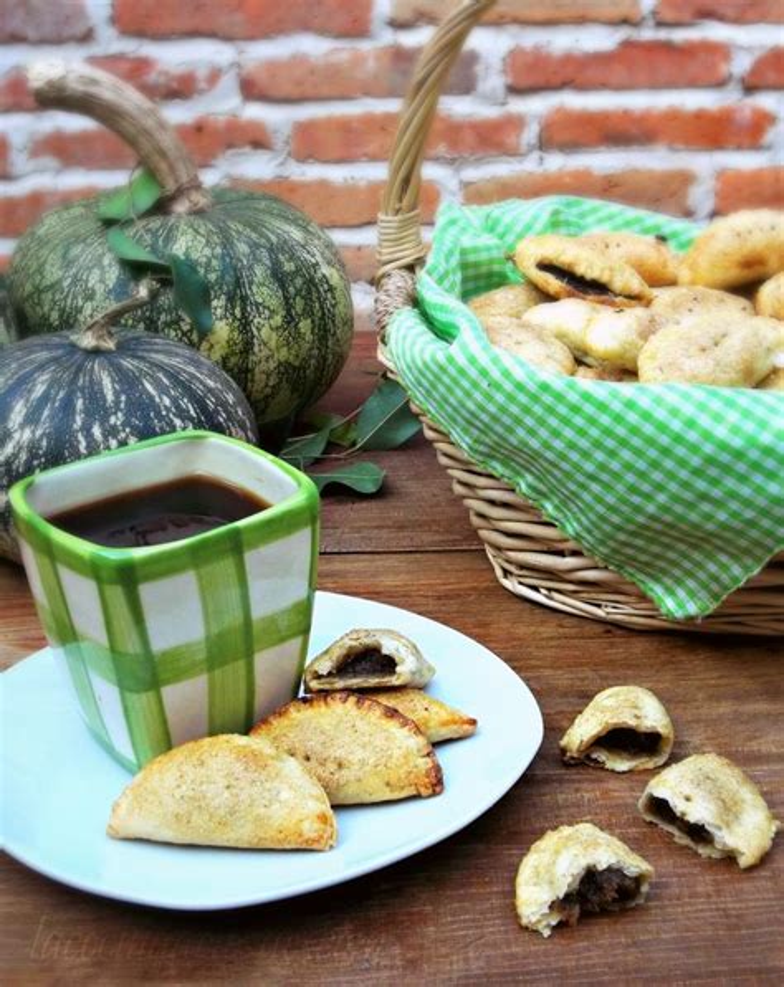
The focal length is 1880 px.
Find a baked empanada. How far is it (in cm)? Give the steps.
Position in the image: (225, 799)
Endpoints: (121, 796), (328, 802)
Size in pixels = √((328 - 121)² + (802 - 796)²) = 207 px
Actual size ≈ 8.9 cm
Depth = focal length × actual size / size in pixels = 1880 × 8.9 / 207 = 80.8 cm
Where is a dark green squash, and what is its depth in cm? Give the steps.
Position in the image: (207, 232)
Endpoints: (32, 86), (343, 364)
Size in pixels = √((343 - 32)² + (364 - 86)²) = 417 px
Actual size ≈ 27.3 cm
Depth = focal length × actual size / size in pixels = 1880 × 27.3 / 417 = 123.1 cm
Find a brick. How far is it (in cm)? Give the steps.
Position in the image: (124, 157)
Endpoints: (30, 152), (268, 134)
Size in pixels = √((268 - 30)² + (152 - 134)²) = 239 px
Actual size ≈ 20.6 cm
Depth = focal length × actual size / size in pixels = 1880 × 20.6 / 239 = 162.0 cm
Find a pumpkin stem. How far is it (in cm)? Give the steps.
Position in the image: (124, 124)
Endpoints: (37, 61), (210, 200)
Size in pixels = √((210 - 37)² + (200 - 61)²) = 222 px
Actual size ≈ 14.4 cm
Depth = focal length × actual size / size in pixels = 1880 × 14.4 / 222 = 121.9 cm
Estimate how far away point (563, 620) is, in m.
1.03
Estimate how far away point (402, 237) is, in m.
1.19
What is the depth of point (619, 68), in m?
1.62
